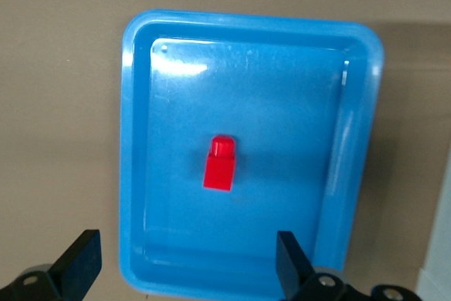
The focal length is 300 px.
Which way should the gripper drift, right or left, to steer clear of the blue tray at (x=131, y=140)?
right
With the least rotation, the arm should get the blue tray at (x=131, y=140) off the edge of the image. Should the camera yaw right or left?
right
